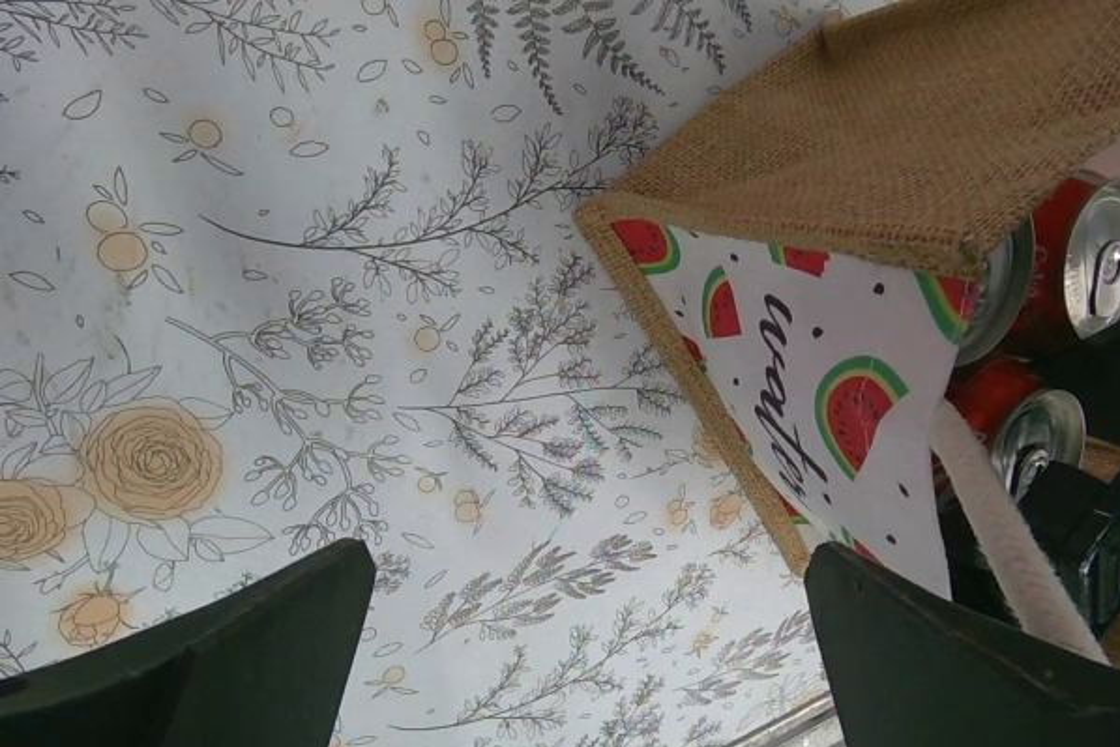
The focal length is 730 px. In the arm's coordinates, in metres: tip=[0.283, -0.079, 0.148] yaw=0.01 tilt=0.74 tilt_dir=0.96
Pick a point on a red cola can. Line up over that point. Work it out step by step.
Red cola can: at (1096, 244)
Where the gripper would land: (414, 415)
Offset right in the image ≈ 0.191 m
Offset up in the image ≈ 0.061 m
Image right, in the arm's axes = (cos(yaw), sin(yaw)) = (cos(0.01), sin(0.01)) = (1.000, 0.010)
Image up, in the arm's axes = (-sin(yaw), cos(yaw)) = (-0.010, 1.000)
Move = offset right × image right + offset up × image up = 0.191 × (1.000, 0.010) + 0.061 × (-0.010, 1.000) = (0.190, 0.063) m
New position = tip + move = (0.283, -0.079) + (0.190, 0.063) = (0.473, -0.016) m
Length of the move = √(0.190² + 0.063²) = 0.200 m
Lined up before moving (within 0.02 m)? 0.200 ≥ 0.02, so no
